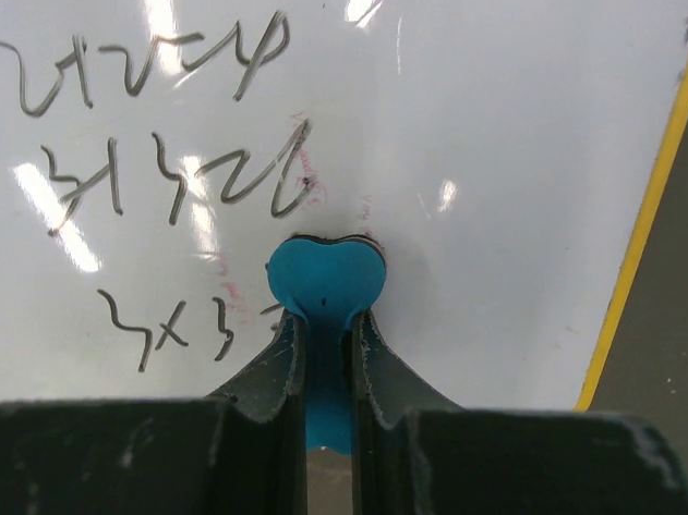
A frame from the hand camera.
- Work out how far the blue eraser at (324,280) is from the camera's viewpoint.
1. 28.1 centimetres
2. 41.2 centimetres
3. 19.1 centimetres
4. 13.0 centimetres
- 4. 13.0 centimetres
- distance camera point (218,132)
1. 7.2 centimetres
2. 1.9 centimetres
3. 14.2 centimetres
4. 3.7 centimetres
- 3. 14.2 centimetres
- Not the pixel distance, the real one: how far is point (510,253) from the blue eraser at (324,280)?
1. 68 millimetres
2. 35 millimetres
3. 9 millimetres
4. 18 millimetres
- 1. 68 millimetres
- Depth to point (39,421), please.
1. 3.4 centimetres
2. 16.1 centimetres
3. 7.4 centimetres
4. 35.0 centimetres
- 1. 3.4 centimetres
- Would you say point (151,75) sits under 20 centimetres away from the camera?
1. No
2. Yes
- 2. Yes
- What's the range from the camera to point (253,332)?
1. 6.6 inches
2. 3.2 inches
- 1. 6.6 inches
